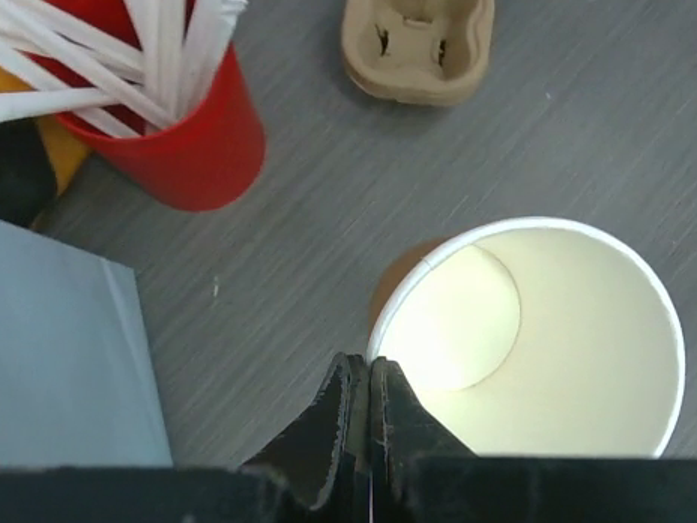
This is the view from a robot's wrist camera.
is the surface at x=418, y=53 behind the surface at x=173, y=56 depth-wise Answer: Yes
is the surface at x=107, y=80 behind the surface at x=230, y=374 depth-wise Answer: No
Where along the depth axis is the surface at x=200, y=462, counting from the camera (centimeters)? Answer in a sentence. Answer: Relative to the camera, the surface at x=200, y=462 sits at a depth of 44cm.
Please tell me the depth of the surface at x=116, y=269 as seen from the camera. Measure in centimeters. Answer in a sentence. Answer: The distance from the camera to the surface at x=116, y=269 comes out to 42cm.
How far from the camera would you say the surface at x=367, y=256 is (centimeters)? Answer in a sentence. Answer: The range from the camera to the surface at x=367, y=256 is 46cm.
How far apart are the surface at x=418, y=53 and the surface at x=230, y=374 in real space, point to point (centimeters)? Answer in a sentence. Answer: The actual distance between the surface at x=418, y=53 and the surface at x=230, y=374 is close to 29cm.
